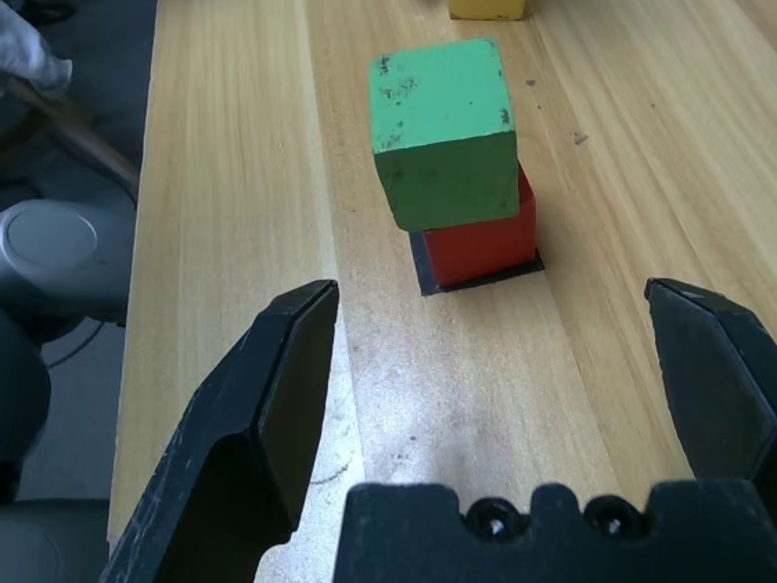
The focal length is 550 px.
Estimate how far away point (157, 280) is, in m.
0.23
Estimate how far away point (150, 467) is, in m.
0.19
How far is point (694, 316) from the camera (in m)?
0.10
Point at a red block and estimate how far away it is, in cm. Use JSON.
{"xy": [472, 251], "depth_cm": 20.0}
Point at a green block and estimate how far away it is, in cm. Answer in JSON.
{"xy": [445, 136], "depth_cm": 15.2}
